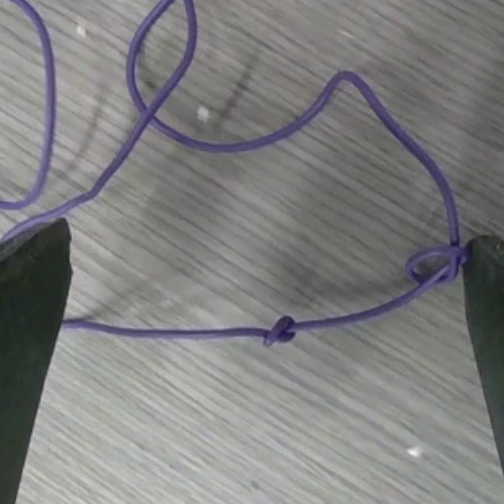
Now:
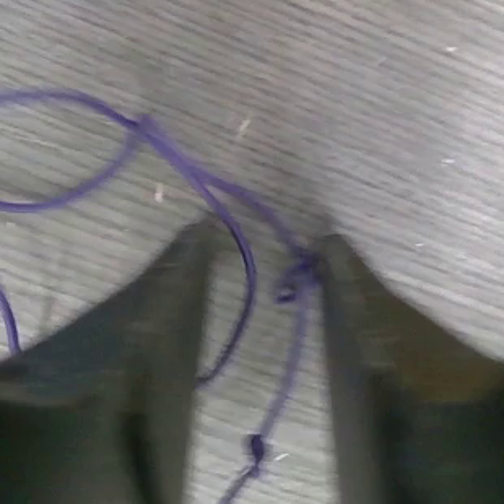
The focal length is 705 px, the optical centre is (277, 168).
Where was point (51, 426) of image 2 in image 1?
on the gripper
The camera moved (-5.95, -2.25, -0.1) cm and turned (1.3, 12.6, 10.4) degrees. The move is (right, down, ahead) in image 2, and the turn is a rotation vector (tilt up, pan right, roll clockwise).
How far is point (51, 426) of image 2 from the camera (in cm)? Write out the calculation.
In image 1: it moves with the camera, so can't triangulate
Estimated depth ≈ 6.1 cm
